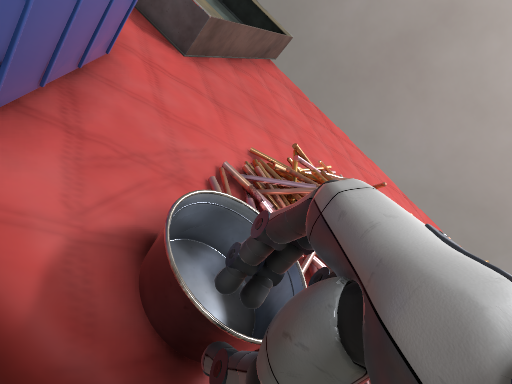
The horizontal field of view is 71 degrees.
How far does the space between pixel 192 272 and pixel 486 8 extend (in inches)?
47.61

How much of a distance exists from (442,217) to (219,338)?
49.96 inches

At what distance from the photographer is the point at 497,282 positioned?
0.248ft

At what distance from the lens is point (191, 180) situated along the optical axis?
0.339 m

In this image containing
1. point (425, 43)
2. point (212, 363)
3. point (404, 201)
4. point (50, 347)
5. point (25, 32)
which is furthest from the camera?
point (425, 43)

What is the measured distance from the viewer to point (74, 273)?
20.5 cm

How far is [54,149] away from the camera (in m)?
0.254

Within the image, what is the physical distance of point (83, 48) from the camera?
1.015ft

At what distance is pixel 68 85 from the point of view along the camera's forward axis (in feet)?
1.028

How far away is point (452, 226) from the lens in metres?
1.261

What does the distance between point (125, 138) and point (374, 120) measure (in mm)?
1083

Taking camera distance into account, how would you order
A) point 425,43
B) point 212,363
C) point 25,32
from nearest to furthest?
point 212,363
point 25,32
point 425,43

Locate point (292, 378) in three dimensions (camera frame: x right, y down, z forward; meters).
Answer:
(0.010, 0.053, 0.101)

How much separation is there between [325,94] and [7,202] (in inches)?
46.61

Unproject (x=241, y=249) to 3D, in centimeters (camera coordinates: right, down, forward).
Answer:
(-0.7, 3.0, 18.4)

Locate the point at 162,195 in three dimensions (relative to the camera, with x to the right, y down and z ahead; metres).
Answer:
(-0.078, 0.003, 0.296)

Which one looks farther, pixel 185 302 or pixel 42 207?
pixel 42 207

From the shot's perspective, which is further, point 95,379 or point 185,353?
point 185,353

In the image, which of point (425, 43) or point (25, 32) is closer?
point (25, 32)

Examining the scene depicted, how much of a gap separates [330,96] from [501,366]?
1.276m

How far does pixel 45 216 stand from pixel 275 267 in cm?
14.3

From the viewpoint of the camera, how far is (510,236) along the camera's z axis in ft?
3.958

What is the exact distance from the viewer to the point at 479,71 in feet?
3.572
